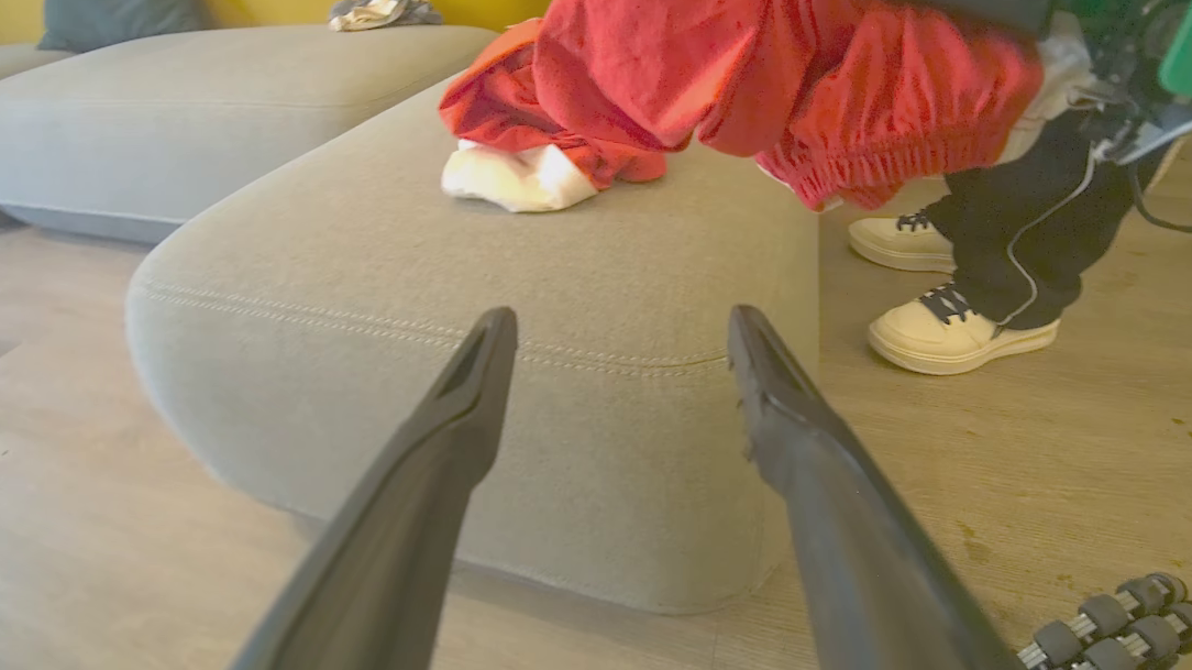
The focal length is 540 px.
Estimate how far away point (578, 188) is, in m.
0.397
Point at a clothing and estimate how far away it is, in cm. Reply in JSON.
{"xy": [1010, 195], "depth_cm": 65.3}
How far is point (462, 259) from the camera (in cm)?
37.1
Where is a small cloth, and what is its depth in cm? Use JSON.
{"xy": [379, 6], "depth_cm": 105.6}
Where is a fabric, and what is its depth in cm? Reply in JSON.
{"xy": [311, 297], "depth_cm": 37.0}
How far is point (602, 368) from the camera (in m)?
0.317
